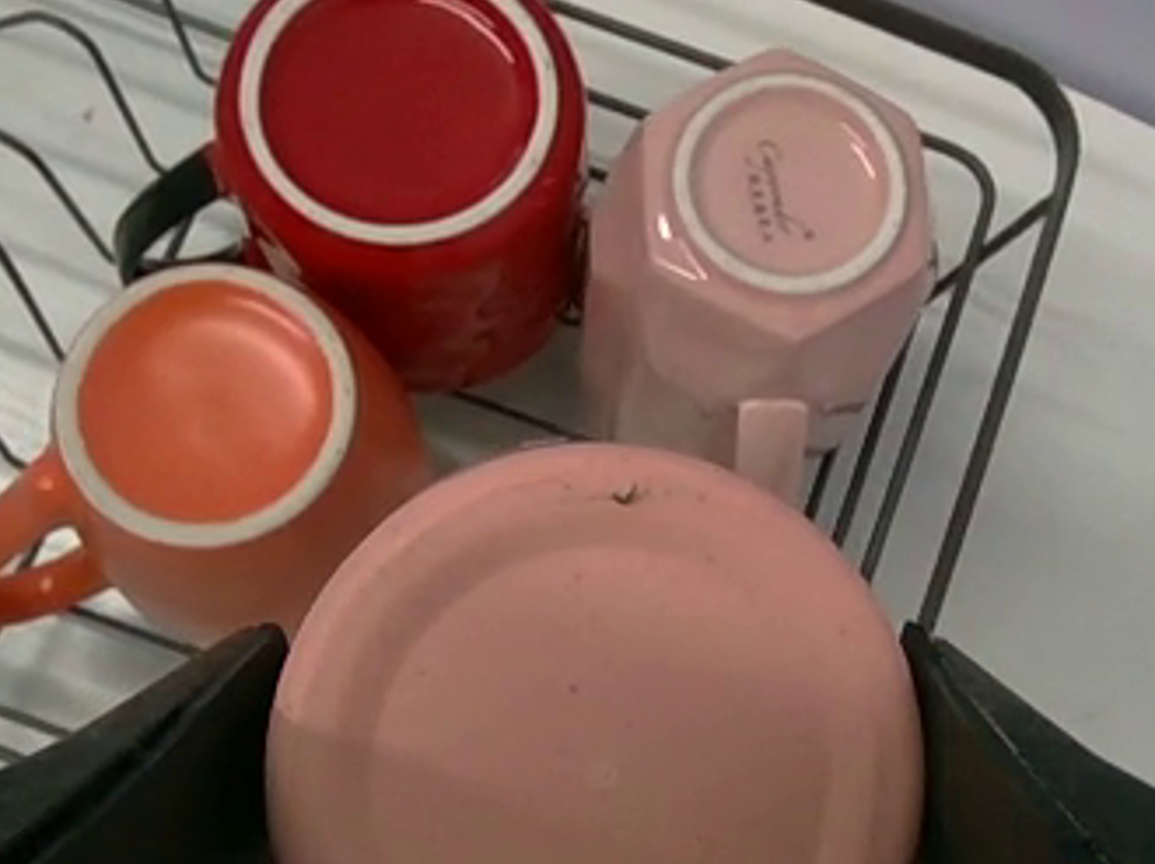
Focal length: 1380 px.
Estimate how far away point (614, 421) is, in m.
0.353
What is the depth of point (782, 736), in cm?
12.4
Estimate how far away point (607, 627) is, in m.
0.125
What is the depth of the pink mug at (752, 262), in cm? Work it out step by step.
Actual size: about 7.1 cm
Edges: (596, 212), (916, 316)
Size in pixels = sqrt((916 - 596)^2 + (316 - 212)^2) = 336 px
Distance from the camera = focal length * actual size / size in pixels = 1380 * 7.1 / 336 = 29.2 cm
